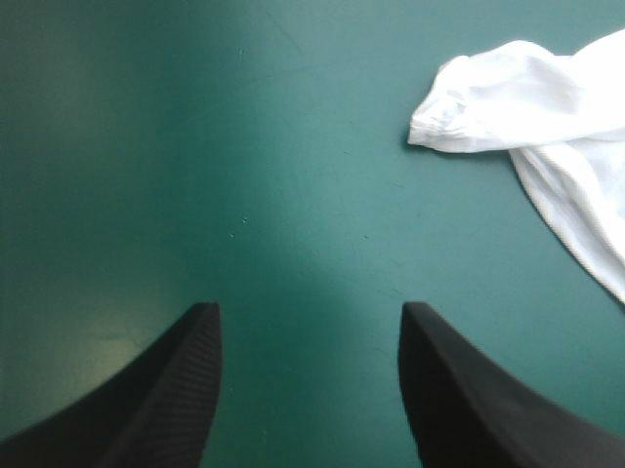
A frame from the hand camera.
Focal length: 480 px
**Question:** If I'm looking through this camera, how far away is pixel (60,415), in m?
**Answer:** around 0.071 m

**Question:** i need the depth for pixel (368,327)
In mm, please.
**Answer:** around 334 mm

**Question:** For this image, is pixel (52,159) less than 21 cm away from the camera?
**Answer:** no

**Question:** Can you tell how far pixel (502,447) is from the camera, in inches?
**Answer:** around 2.5 in

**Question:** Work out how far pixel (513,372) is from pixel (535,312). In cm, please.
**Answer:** around 4.3 cm

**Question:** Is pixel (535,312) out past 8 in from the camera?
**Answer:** yes

